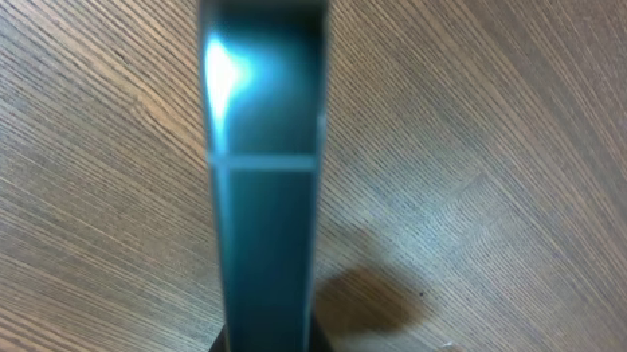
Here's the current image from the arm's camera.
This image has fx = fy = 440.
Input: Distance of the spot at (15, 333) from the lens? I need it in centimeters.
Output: around 21.5 cm
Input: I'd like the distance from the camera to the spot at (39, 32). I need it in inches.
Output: around 6.4 in
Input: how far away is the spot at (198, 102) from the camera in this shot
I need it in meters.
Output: around 0.193 m
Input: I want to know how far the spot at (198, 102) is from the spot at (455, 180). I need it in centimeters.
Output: around 15.1 cm
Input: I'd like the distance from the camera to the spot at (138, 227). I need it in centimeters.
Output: around 21.0 cm
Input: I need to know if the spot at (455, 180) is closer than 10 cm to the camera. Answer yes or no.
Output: no
